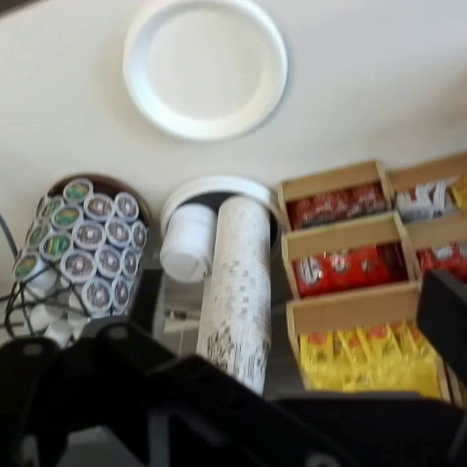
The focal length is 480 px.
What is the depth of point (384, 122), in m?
0.684
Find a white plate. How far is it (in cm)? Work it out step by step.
Location: (205, 54)
Edges: (123, 70), (287, 70)
Span in the image = 287 − 123 = 164 px
Actual span ≈ 21.5 cm
Depth = focal length × actual span / span in the image = 480 × 21.5 / 164 = 62.9 cm
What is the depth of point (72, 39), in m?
0.643
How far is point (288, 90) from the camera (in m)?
0.662
